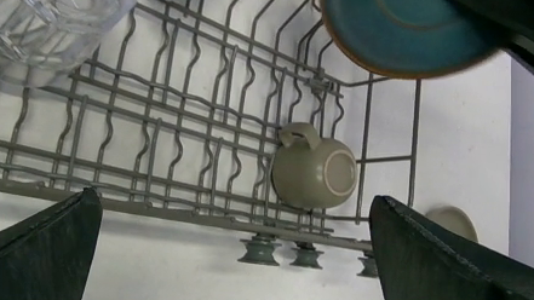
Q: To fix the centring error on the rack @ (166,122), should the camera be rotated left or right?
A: left
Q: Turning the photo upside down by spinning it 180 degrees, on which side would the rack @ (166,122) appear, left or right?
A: right
